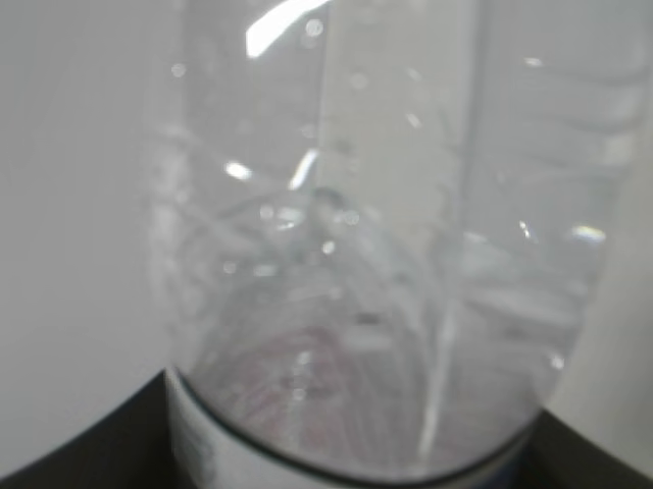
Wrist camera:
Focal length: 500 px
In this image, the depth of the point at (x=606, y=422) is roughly 25.7 cm.
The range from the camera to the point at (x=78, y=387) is 31.1 cm.
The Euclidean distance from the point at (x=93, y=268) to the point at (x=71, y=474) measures 28.1 cm.
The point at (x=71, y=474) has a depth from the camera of 6.7 cm.
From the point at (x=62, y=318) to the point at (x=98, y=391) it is 5.1 cm.
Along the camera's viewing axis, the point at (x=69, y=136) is 33.0 cm out.
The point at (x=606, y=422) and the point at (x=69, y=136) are 35.5 cm apart.
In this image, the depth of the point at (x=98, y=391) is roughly 31.3 cm.
